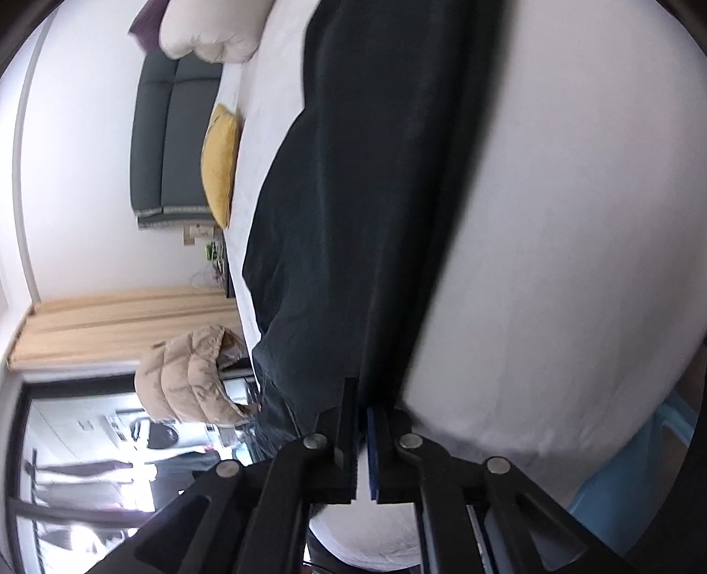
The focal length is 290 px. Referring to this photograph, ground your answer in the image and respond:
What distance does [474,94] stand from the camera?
7.6 cm

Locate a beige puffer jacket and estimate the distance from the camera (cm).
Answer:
(190,379), 113.7 cm

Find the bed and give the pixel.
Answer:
(568, 220)

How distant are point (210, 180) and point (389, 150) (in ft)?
3.269

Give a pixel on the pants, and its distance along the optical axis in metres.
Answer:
(359, 220), 0.134 metres

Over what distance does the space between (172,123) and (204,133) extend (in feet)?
0.812

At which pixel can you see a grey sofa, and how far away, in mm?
(168, 141), 1377 mm

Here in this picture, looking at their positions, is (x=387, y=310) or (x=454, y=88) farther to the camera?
(x=387, y=310)

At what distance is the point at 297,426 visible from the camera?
0.700 ft

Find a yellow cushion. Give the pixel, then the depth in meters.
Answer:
(218, 159), 0.817 meters

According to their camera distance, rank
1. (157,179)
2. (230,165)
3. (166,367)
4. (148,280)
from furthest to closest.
1. (148,280)
2. (157,179)
3. (166,367)
4. (230,165)

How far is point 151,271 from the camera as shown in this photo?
71.24 inches

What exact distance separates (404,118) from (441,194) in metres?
0.040

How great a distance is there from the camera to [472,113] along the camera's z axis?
0.261ft

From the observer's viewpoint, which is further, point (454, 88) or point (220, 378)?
point (220, 378)

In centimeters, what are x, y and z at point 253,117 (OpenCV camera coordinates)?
(-23.7, -40.7, 56.5)

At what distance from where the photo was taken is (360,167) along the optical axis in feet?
0.424

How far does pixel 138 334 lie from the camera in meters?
1.413

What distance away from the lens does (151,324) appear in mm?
1521

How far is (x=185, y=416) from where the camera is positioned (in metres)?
1.080

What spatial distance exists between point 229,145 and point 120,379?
158.4 centimetres

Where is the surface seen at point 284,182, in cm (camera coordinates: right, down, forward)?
(-5.3, -8.1, 20.6)
